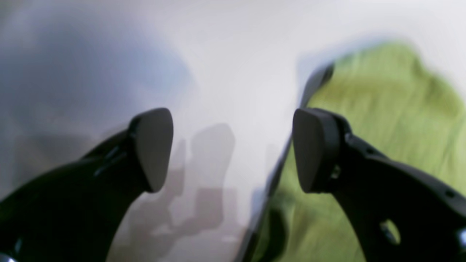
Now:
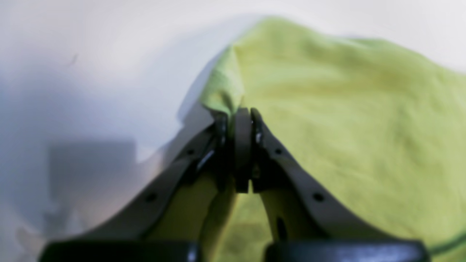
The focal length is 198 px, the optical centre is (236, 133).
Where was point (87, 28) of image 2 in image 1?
[286, 15]
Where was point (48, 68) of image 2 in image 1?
[256, 30]
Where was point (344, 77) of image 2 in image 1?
[424, 92]
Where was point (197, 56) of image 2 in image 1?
[340, 51]
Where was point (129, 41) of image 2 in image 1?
[306, 29]
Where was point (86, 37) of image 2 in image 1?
[284, 19]
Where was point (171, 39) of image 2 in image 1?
[329, 36]
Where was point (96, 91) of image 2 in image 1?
[277, 52]
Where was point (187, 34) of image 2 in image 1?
[339, 36]
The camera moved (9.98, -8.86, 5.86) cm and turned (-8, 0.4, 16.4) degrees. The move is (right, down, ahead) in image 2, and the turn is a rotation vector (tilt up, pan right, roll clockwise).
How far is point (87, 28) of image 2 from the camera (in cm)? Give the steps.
In image 1: (286, 15)
Lens distortion: small
Corrected for the turn = (286, 15) rotated by (8, -0.4, -16.4) degrees = (247, -36)
Disparity in x = 247 − 87 = 160 px
Pixels from centre = 247 − 236 = 11 px
Depth = (focal length × move right − pixels from centre × move ahead) / disparity = (198 × 9.98 − 11 × 5.86) / 160 = (1976.04 − 64.46) / 160 = 1911.58 / 160 = 11.9 cm
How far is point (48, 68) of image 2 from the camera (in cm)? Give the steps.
In image 1: (256, 30)
Lens distortion: small
Corrected for the turn = (256, 30) rotated by (8, -0.4, -16.4) degrees = (220, -9)
Disparity in x = 220 − 48 = 172 px
Pixels from centre = 220 − 236 = -16 px
Depth = (focal length × move right − pixels from centre × move ahead) / disparity = (198 × 9.98 − (-16) × 5.86) / 172 = (1976.04 − (-93.76)) / 172 = 2069.8 / 172 = 12.0 cm
